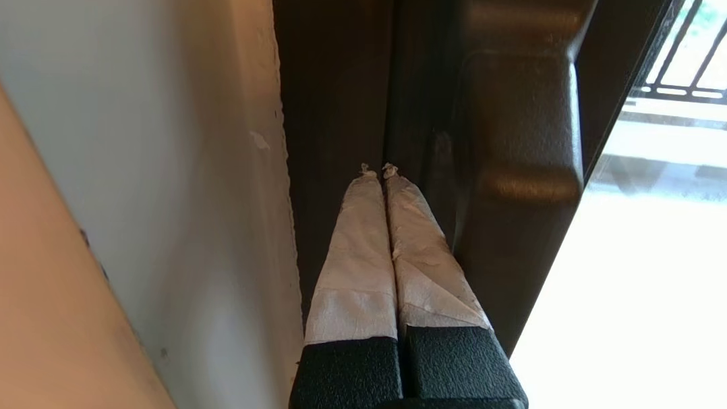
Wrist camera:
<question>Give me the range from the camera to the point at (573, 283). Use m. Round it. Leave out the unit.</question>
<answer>1.4</answer>
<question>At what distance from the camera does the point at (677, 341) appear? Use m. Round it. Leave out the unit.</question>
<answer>1.3</answer>
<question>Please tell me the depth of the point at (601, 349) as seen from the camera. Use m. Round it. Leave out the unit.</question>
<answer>1.3</answer>
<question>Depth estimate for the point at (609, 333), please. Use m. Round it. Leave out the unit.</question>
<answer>1.3</answer>
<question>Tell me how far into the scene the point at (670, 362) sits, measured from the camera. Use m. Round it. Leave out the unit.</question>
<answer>1.2</answer>
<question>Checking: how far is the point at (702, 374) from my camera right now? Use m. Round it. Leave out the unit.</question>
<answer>1.2</answer>
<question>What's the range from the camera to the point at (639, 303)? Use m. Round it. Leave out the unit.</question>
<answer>1.4</answer>
